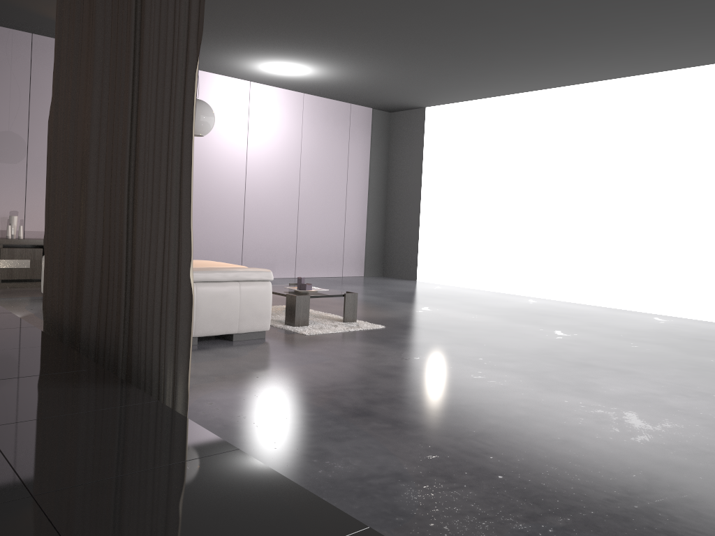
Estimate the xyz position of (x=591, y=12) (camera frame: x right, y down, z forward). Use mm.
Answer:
(2174, -2097, 5756)

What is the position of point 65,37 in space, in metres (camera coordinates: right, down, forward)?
(-1.62, -1.11, 3.44)

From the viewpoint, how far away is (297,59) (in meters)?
7.96

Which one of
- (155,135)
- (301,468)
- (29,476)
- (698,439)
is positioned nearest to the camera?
(29,476)

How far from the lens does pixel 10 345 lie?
2.72 meters

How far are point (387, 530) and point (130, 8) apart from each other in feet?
7.57

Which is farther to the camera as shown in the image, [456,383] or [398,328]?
[398,328]

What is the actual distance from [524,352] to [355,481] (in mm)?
2867

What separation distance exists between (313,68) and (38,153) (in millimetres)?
3621

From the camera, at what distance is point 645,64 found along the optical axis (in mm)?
7379

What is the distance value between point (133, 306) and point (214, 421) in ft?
2.08

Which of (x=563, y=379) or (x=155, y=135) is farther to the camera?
(x=563, y=379)

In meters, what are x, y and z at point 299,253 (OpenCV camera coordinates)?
(-0.94, 0.27, 10.10)

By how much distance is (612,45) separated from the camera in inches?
264

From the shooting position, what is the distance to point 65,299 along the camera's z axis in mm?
3297

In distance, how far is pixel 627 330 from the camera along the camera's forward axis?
6.15 m

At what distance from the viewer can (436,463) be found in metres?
2.39

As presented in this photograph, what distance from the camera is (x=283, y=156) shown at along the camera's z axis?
9.81 meters

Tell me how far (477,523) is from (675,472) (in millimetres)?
1008

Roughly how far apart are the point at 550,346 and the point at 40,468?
14.1 feet

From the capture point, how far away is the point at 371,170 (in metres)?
11.1

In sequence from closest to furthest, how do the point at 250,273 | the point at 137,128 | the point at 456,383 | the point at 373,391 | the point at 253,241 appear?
the point at 137,128 < the point at 373,391 < the point at 456,383 < the point at 250,273 < the point at 253,241

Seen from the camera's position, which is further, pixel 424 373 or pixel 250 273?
pixel 250 273
